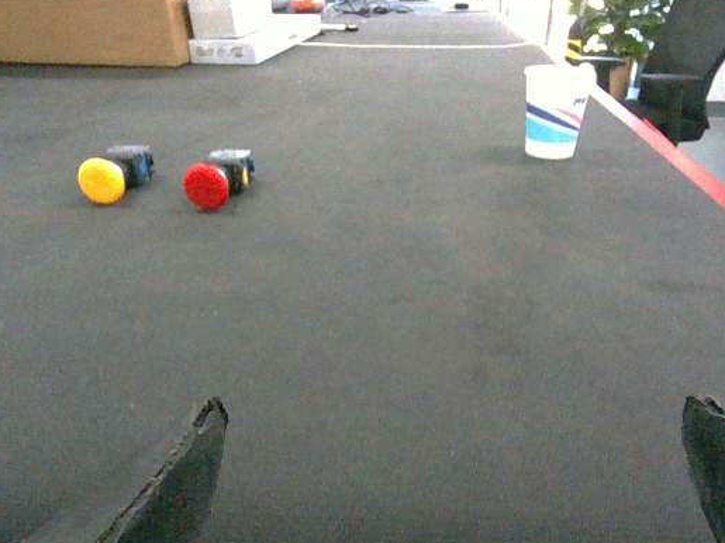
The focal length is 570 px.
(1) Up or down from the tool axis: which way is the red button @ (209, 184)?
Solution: In the tool frame, pointing straight at the red button @ (209, 184) requires the gripper to move down.
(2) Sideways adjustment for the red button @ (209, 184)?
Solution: Taken left-right from the claw, the red button @ (209, 184) is located 18.0 cm left.
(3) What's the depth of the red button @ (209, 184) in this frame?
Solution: The depth of the red button @ (209, 184) is 48.8 cm.
